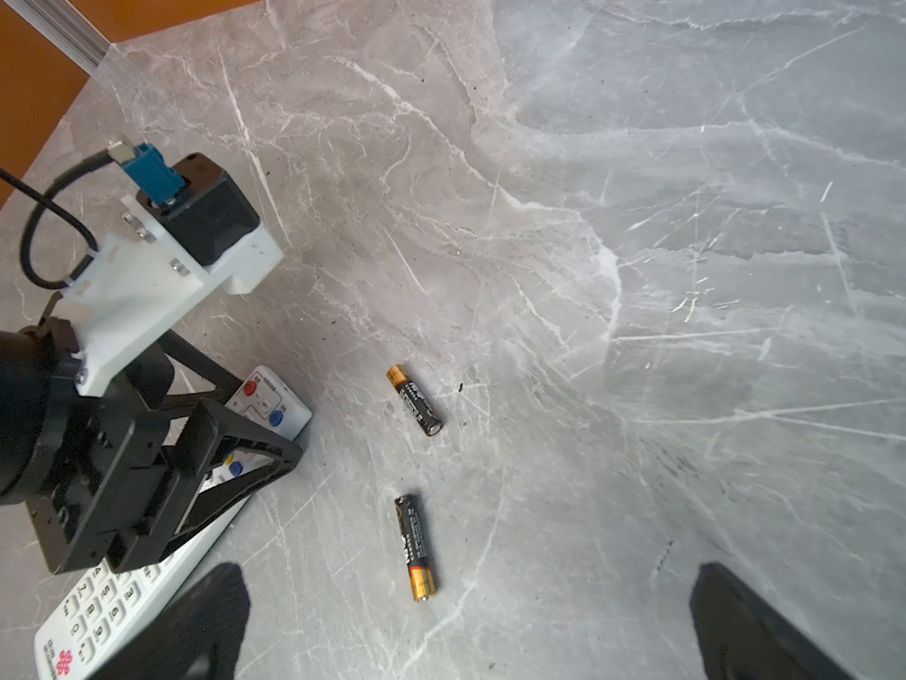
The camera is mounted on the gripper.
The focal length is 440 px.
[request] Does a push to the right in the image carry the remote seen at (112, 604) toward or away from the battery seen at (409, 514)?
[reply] toward
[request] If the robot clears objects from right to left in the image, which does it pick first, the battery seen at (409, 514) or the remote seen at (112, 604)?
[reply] the battery
